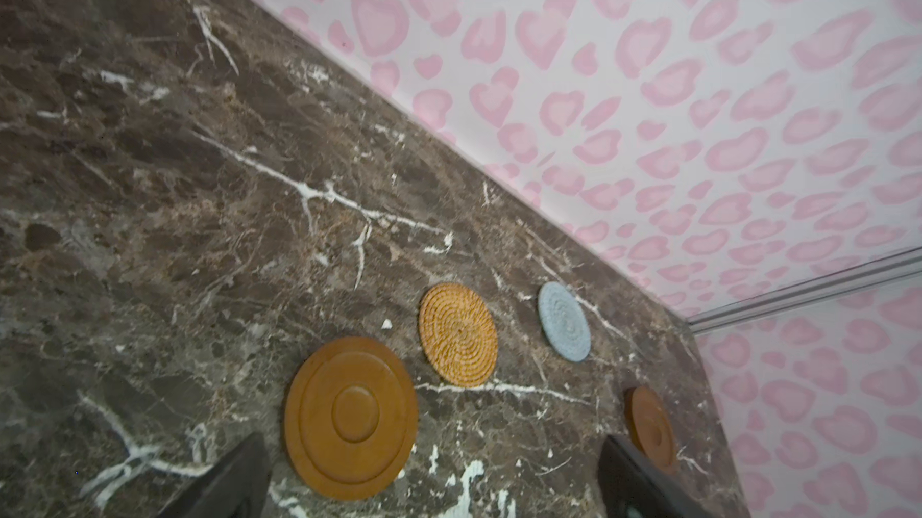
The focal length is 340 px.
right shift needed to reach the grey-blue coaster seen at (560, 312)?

yes

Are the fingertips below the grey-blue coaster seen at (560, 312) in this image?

yes

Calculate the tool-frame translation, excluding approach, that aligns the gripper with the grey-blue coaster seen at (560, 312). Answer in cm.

right by 19.0 cm, down by 19.6 cm

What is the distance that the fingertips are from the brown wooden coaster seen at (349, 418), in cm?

19.4 cm

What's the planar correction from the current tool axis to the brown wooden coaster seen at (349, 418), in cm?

left by 6.0 cm, down by 13.6 cm

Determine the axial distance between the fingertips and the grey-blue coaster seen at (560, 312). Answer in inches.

13.4 in

